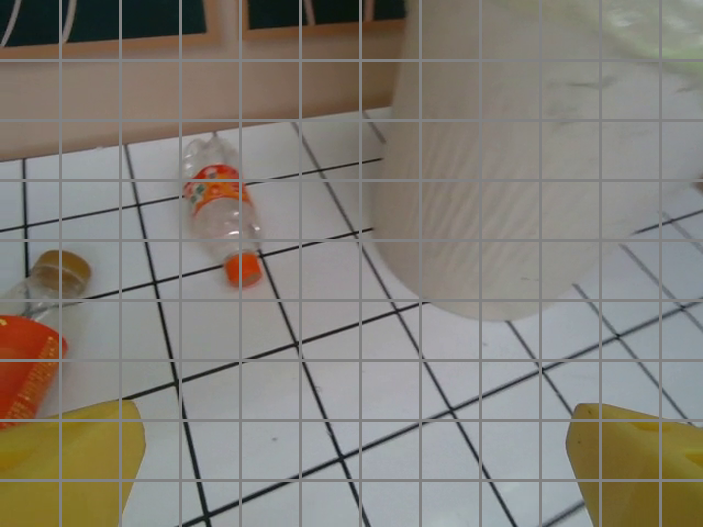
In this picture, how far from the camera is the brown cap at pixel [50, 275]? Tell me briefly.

Close to 345 mm.

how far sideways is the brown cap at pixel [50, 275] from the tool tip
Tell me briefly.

Just about 243 mm to the left.

